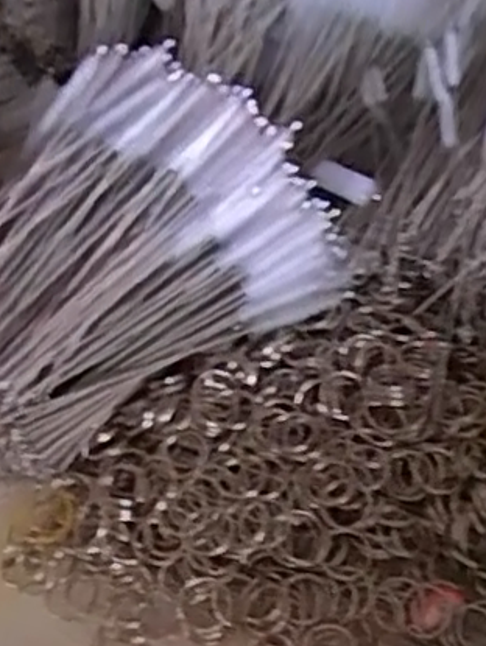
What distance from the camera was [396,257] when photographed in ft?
1.727

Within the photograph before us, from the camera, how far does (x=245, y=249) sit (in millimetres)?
523

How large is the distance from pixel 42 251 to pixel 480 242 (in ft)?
0.765

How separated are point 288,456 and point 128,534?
0.281 feet

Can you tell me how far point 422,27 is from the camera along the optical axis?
675 mm

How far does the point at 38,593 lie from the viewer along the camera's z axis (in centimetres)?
46.6

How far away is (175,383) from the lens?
0.508 meters

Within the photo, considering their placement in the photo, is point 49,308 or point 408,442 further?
point 49,308

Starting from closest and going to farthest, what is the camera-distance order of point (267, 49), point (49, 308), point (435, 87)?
point (49, 308) → point (435, 87) → point (267, 49)

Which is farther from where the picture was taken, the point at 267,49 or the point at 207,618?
the point at 267,49

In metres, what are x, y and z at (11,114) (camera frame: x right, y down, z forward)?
(-0.155, -0.139, 0.700)

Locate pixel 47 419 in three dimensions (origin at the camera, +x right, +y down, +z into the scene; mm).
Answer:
(-96, 49, 491)

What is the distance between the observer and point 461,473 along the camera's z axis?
1.492 ft

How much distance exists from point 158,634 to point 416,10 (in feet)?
1.513

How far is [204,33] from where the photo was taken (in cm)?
67.4

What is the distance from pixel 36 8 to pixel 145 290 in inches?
12.46

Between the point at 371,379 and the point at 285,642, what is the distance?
0.449ft

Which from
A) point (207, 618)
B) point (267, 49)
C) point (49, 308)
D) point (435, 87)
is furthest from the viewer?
point (267, 49)

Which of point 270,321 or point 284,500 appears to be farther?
point 270,321

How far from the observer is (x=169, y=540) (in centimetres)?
46.1

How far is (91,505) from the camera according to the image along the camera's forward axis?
482 mm

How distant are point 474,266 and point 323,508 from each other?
152 mm

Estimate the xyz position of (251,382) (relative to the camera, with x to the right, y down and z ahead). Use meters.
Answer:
(0.005, 0.031, 0.505)
